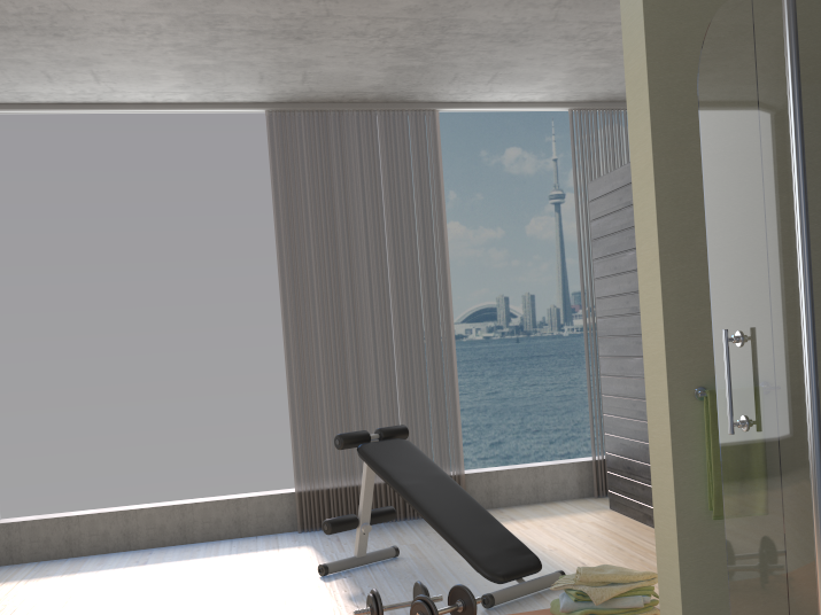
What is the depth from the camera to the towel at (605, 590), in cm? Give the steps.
Opposite edges: (552, 587), (655, 587)
Real size parallel to the image plane ≈ 43.3 cm
Apparent size = 655 - 552 = 103 px
Focal length ≈ 1020 px
Distance = focal length · real size / apparent size = 1020 · 43.3 / 103 = 428.8 cm
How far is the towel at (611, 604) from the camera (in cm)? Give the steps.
Opposite edges: (558, 598), (651, 601)
Real size parallel to the image plane ≈ 38.8 cm
Apparent size = √((651 - 558)² + (601 - 598)²) = 93 px
Distance = focal length · real size / apparent size = 1020 · 38.8 / 93 = 425.5 cm
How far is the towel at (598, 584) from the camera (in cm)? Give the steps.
Opposite edges: (551, 588), (657, 578)
Real size parallel to the image plane ≈ 43.9 cm
Apparent size = √((657 - 551)² + (588 - 578)²) = 106 px
Distance = focal length · real size / apparent size = 1020 · 43.9 / 106 = 422.4 cm
